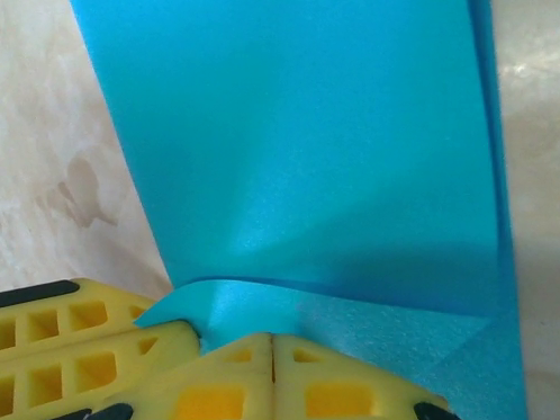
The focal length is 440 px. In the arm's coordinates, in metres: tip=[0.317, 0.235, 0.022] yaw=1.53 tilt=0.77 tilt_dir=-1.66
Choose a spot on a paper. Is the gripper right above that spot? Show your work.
Paper: pixel (290, 117)
Where the gripper would land: (306, 329)
Error right in the picture ≈ -0.005 m
Error up in the picture ≈ 0.049 m
Picture right, in the arm's axes = (cos(yaw), sin(yaw)) = (cos(1.53), sin(1.53)) = (0.041, 0.999)
Picture up, in the arm's axes = (-sin(yaw), cos(yaw)) = (-0.999, 0.041)
Move = error right × picture right + error up × picture up = -0.005 × (0.041, 0.999) + 0.049 × (-0.999, 0.041) = (-0.049, -0.003) m
Goal = tip + move = (0.317, 0.235) + (-0.049, -0.003) = (0.268, 0.232) m
Length of the move = √((-0.049)² + (-0.003)²) = 0.049 m
Lined up (within 0.02 m)? 0.049 ≥ 0.02, so no
